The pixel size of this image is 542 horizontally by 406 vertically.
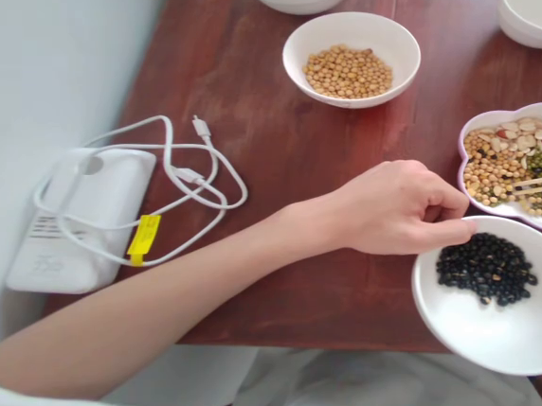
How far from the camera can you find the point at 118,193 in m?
0.329

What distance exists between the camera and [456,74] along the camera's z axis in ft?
0.794

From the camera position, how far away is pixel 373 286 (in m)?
0.271

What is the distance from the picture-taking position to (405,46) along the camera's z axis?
0.222 m

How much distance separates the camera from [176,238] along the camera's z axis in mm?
338

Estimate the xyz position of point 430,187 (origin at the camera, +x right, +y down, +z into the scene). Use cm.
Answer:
(10.4, -1.0, 18.9)

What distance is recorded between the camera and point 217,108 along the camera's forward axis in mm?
330

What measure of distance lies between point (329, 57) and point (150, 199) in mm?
243

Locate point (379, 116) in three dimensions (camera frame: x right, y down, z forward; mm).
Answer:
(97, -108, 270)

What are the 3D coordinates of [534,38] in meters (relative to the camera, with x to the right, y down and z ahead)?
(0.225, -0.194, 0.177)

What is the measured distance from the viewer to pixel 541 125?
0.198 metres

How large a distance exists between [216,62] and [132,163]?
154 mm

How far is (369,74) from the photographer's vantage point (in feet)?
0.865

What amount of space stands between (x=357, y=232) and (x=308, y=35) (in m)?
0.231

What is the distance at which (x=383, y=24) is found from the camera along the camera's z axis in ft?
0.727
